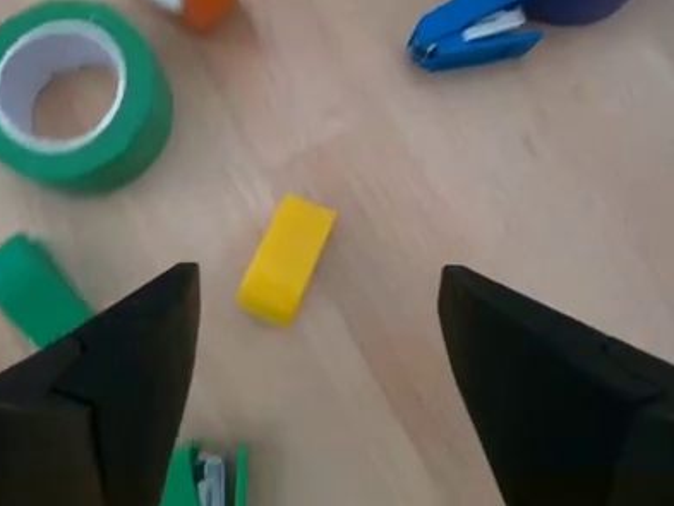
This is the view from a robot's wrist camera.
Query: Answer true or false: the small yellow block-shaped stapler seen at [287, 258] is to the left of the small blue stapler seen at [477, 26].
Result: True.
Query: To shove the small blue stapler seen at [477, 26] toward the middle of the image, which side of it do you press on, right or left?
Result: Right.
